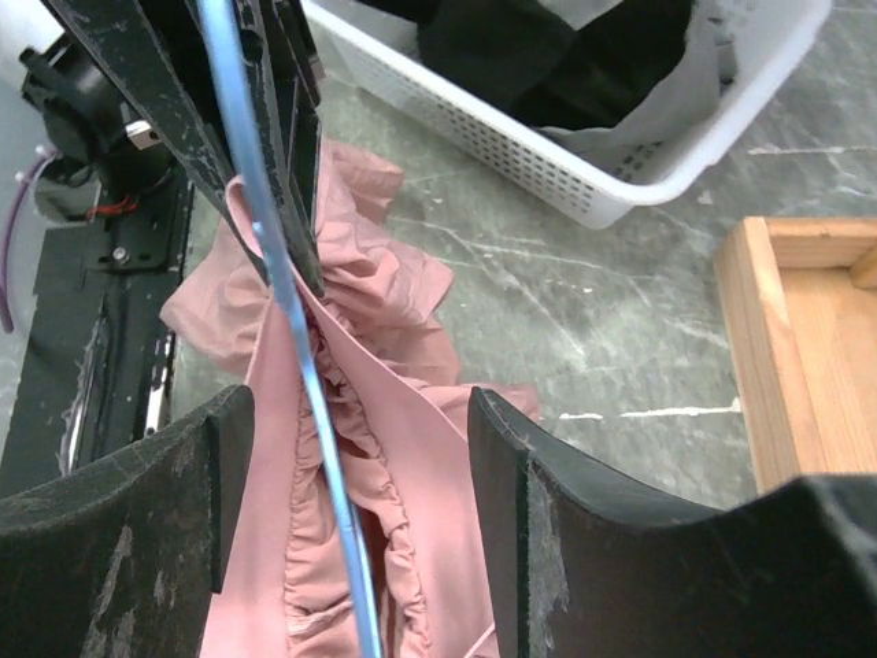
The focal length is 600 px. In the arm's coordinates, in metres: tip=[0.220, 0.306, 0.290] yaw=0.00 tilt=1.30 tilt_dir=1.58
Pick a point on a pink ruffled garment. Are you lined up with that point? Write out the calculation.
Pink ruffled garment: at (403, 465)
Spot straight below the gripper: (380, 471)
Gap right in the picture: about 0.009 m
Gap up in the picture: about 0.002 m
Picture right, in the arm's axes = (cos(yaw), sin(yaw)) = (cos(0.00), sin(0.00)) = (1.000, 0.000)
Picture up, in the arm's axes = (-sin(yaw), cos(yaw)) = (0.000, 1.000)
Move = gap right * picture right + gap up * picture up = 0.009 * (1.000, 0.000) + 0.002 * (0.000, 1.000) = (0.009, 0.002) m
New position = tip + move = (0.220, 0.306) + (0.009, 0.002) = (0.229, 0.308) m
Length of the move = sqrt(0.009^2 + 0.002^2) = 0.009 m
Lined up (within 0.02 m)? 0.009 < 0.02, so yes
